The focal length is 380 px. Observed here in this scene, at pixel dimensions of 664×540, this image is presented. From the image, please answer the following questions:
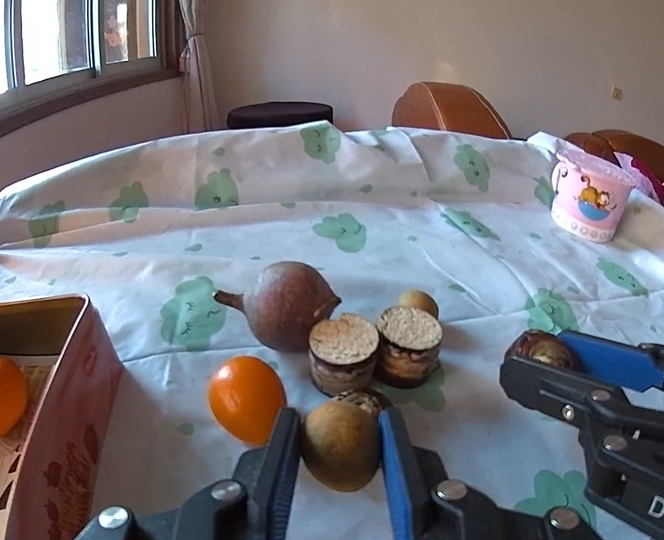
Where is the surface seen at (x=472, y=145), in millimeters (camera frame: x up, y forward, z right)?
(159, 425, 170)

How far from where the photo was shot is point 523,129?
222.8cm

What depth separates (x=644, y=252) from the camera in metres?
0.328

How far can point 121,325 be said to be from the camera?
20.9cm

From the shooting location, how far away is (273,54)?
213.5 cm

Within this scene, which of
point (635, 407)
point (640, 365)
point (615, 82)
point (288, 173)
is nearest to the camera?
point (635, 407)

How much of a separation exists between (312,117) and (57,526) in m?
2.044

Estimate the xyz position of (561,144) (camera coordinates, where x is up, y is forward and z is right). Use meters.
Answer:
(0.205, 0.477, 0.345)

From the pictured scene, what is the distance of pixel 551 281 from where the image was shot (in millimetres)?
268

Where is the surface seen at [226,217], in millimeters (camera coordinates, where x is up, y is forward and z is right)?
(49, 329, -95)

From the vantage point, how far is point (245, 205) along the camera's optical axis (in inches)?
13.49

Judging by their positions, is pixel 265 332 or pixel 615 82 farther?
pixel 615 82

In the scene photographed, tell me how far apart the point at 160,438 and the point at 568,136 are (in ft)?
9.393

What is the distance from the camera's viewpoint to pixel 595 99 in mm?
2008

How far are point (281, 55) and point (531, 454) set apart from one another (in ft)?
8.282

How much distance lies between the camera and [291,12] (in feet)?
6.522

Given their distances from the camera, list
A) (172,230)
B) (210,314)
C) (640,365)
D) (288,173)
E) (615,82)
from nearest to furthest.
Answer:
(640,365), (210,314), (172,230), (288,173), (615,82)

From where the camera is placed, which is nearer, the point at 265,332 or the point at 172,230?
the point at 265,332

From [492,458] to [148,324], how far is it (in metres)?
0.206

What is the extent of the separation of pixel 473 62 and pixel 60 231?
2489mm

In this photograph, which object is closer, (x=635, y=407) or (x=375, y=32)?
(x=635, y=407)

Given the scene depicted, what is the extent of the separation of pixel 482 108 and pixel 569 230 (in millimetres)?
1101

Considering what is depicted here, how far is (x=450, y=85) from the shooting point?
4.519 ft
